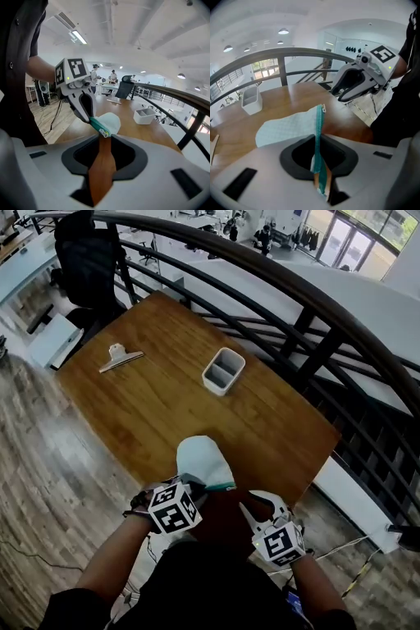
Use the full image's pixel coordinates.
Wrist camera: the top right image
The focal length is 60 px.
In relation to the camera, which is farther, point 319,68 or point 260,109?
point 319,68

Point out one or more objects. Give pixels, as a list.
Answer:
- pouch (289, 127)

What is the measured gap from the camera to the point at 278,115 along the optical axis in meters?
0.248

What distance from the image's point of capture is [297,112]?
272mm

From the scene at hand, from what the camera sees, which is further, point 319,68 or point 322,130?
point 319,68

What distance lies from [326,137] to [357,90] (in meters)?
0.116

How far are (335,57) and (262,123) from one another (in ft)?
2.945

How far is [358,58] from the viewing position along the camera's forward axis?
12.3 centimetres

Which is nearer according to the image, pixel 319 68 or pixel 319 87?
pixel 319 87

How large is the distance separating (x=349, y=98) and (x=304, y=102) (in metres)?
0.236

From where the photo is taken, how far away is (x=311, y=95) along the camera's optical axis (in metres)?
0.369

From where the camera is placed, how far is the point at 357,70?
127 mm

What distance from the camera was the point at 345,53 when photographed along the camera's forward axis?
2643mm

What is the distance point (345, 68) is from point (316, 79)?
8.061ft

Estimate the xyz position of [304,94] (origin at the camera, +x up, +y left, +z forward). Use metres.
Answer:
(0.062, 0.064, 0.373)

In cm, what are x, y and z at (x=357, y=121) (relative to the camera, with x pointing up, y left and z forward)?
(-7.7, -19.9, 24.8)

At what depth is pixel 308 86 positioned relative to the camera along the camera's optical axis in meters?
0.454

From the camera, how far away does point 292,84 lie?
0.470m
